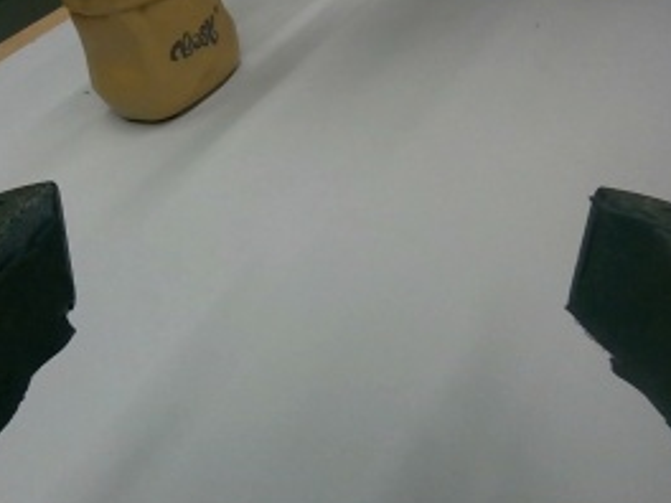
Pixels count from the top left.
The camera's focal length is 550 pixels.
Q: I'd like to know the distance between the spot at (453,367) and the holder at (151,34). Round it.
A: 20cm.
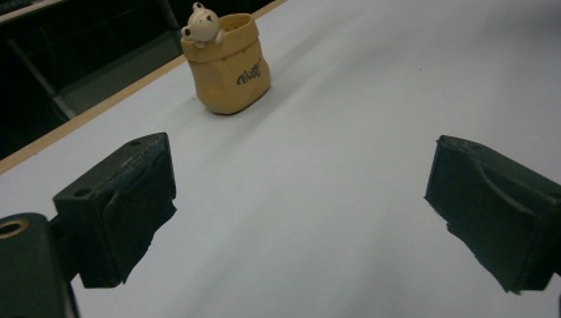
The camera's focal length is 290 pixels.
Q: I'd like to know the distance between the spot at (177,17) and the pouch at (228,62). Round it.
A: 162cm.
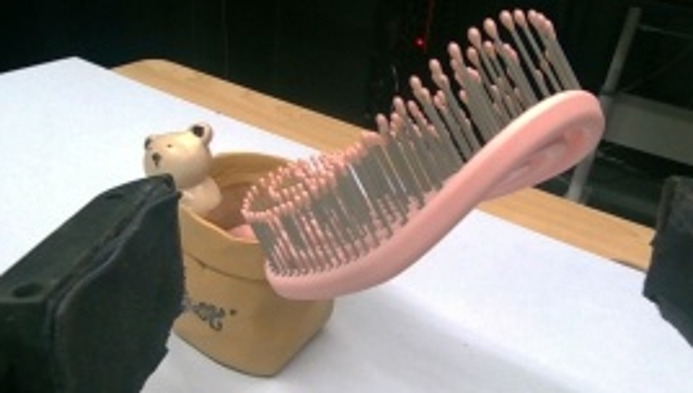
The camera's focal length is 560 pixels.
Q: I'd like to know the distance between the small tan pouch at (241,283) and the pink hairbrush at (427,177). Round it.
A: 13cm.
